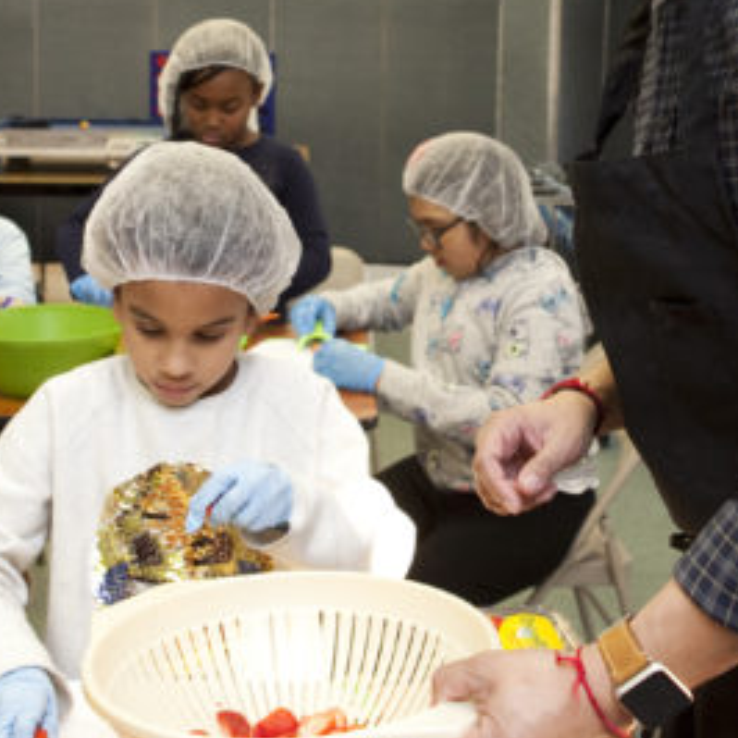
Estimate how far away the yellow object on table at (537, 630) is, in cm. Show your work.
Endpoints: (496, 629), (568, 633)
Physical span: about 8.0 cm
Span in the image = sqrt((568 - 496)^2 + (633 - 629)^2) = 72 px
Focal length: about 1270 px
Distance from the camera = focal length * physical span / span in the image = 1270 * 8.0 / 72 = 141.1 cm
